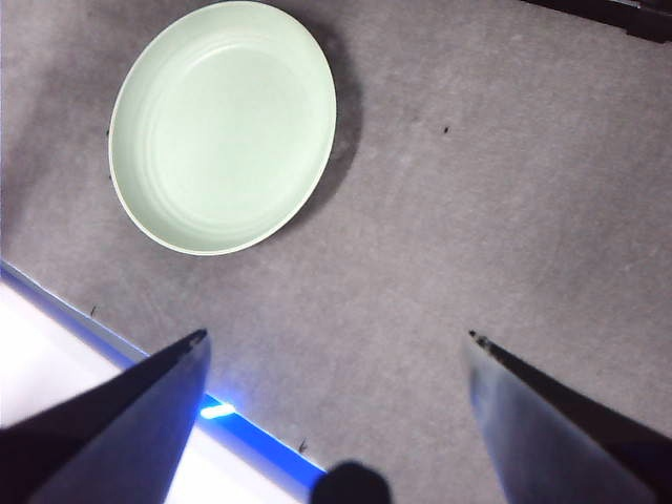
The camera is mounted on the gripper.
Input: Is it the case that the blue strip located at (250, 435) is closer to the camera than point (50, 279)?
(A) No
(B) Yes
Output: B
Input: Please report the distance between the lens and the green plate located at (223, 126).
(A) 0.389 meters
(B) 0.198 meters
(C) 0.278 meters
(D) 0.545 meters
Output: A
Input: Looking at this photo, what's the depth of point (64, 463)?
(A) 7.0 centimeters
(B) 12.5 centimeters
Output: A
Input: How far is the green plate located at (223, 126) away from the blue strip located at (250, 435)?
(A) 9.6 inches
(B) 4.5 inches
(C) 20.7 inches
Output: A
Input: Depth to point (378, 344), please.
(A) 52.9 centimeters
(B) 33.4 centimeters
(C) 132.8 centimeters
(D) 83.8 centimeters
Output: B
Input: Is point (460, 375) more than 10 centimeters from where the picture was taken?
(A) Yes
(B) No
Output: A
